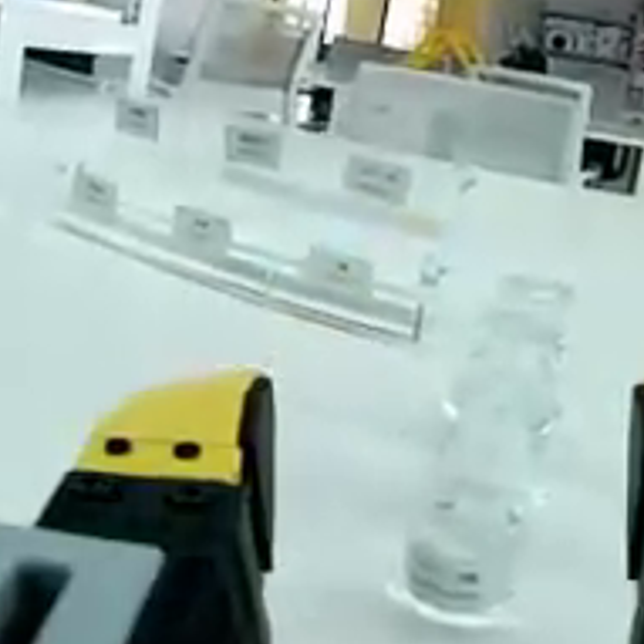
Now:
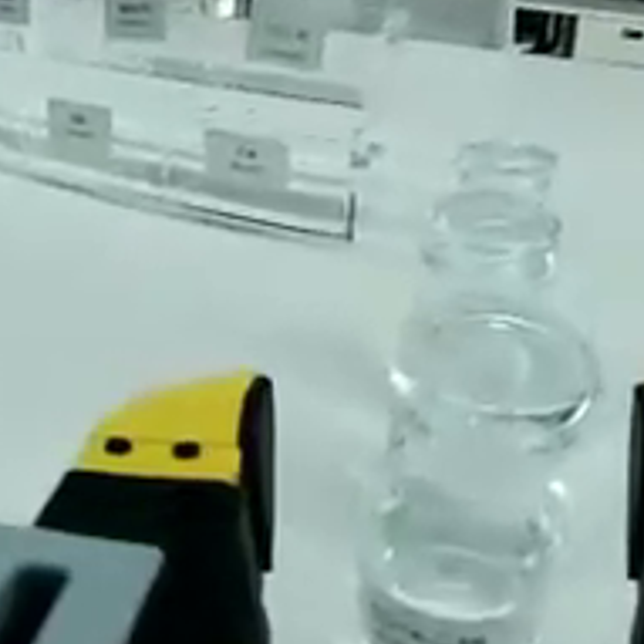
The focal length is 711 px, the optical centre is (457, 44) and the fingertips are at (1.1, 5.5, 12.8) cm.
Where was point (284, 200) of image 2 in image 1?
[366, 305]
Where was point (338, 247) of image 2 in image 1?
[406, 346]
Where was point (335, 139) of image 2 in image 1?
[411, 261]
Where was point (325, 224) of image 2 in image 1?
[397, 326]
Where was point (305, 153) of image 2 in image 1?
[386, 270]
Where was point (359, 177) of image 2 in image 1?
[428, 292]
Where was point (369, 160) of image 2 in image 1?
[437, 279]
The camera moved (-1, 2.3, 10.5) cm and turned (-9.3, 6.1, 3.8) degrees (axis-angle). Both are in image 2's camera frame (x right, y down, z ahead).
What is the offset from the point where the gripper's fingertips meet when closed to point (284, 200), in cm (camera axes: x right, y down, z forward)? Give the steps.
In image 1: (366, 305)
Lens distortion: significant, but it mostly cancels in the depth
Corrected for the turn = (366, 305) rotated by (9.3, -6.1, -3.8) degrees = (307, 191)
Shift in x = 307 - 284 = 23 px
Pixels from centre = 307 - 457 = -150 px
Depth = (focal length * move right - pixels from centre * move ahead) / shift = (711 * (-1) - (-150) * 10.5) / 23 = (-711 - (-1575)) / 23 = 864 / 23 = 37.6 cm
Right of the camera: about -9.4 cm
Down from the camera: about 8.7 cm
Offset = (right, down, depth) - fingertips = (-9.4, 8.7, 37.6) - (1.1, 5.5, 12.8) = (-10.5, 3.2, 24.8) cm
Between the fingers? no
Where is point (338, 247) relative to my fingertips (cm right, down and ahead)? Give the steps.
In image 1: (406, 346)
Lens distortion: too large to triangulate
Depth by eye: about 35.9 cm
Right of the camera: about -6.2 cm
Down from the camera: about 10.7 cm
Offset = (right, down, depth) - fingertips = (-6.2, 10.7, 35.9) - (1.1, 5.5, 12.8) = (-7.3, 5.2, 23.1) cm
Between the fingers? no
